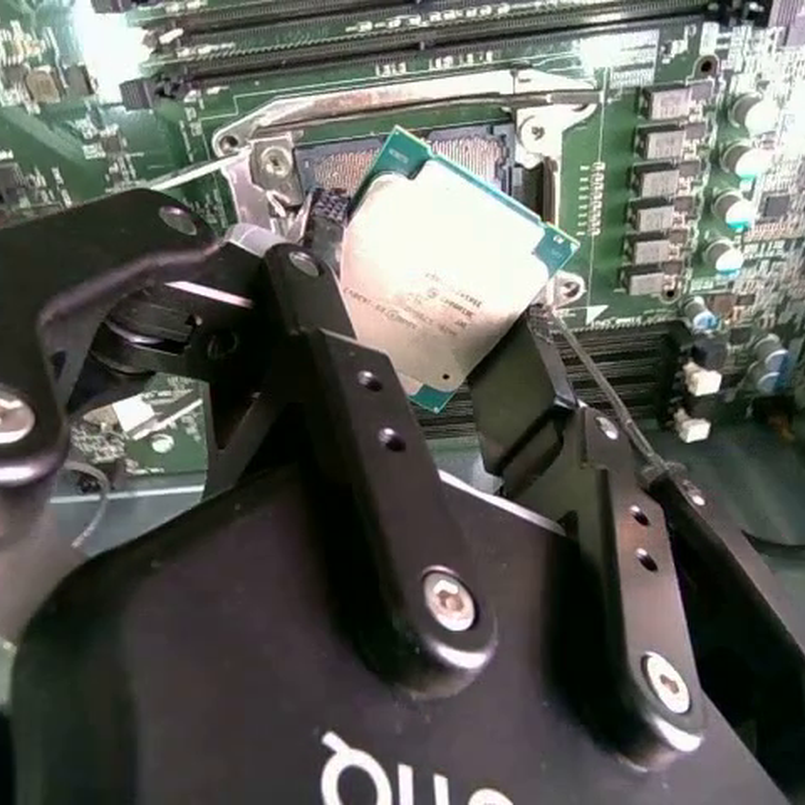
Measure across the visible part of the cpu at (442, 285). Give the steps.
Real span ≈ 4.5 cm
Edges: (346, 220), (507, 329)
Span in the image = √((507 − 346)² + (329 − 220)²) = 194 px
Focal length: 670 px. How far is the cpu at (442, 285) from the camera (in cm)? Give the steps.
Distance = focal length × real span ÷ span in the image = 670 × 4.5 ÷ 194 = 15.5 cm
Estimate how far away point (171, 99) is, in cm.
17.5
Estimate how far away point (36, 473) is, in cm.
6.1
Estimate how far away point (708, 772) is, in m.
0.07
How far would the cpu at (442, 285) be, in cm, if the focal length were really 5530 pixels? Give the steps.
Distance = focal length × real span ÷ span in the image = 5530 × 4.5 ÷ 194 = 128.3 cm
